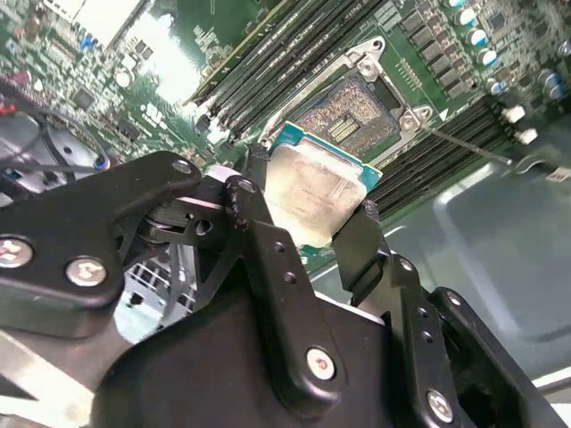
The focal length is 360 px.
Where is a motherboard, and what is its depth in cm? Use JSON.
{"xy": [199, 79], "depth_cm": 22.4}
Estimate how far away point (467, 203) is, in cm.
25.0
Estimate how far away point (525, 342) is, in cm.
16.6
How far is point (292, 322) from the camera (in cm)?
6.7
